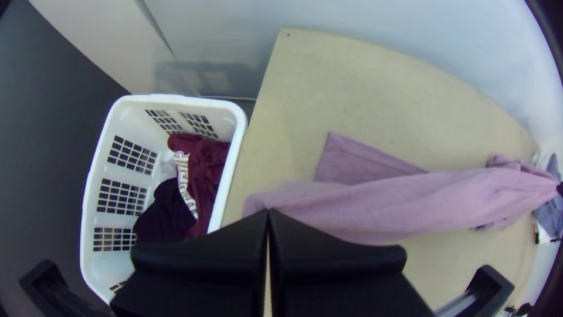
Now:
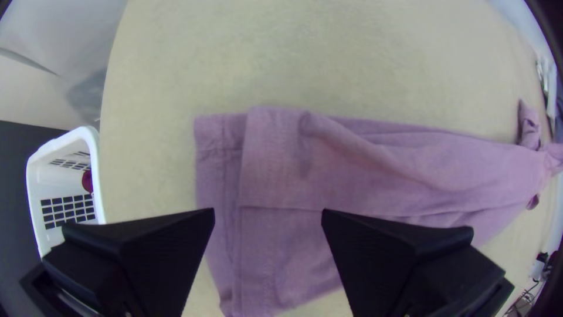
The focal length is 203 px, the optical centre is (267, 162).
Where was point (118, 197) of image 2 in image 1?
[258, 156]
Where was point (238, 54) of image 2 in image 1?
[352, 112]
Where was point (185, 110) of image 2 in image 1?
[322, 127]
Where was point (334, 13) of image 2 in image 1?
[396, 106]
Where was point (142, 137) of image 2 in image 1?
[291, 129]
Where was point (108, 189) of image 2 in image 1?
[249, 149]
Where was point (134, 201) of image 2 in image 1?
[272, 161]
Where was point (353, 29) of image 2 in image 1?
[402, 117]
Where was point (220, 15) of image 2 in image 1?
[345, 86]
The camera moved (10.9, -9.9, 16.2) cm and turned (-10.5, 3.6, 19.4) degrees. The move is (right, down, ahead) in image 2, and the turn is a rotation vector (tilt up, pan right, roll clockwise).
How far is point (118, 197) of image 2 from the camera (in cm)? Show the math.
Same point in image 1: (258, 156)
Lens distortion: too large to triangulate
Estimated depth ≈ 17.1 cm
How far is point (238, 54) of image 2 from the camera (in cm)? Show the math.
Same point in image 1: (352, 112)
Lens distortion: too large to triangulate
Estimated depth ≈ 15.6 cm
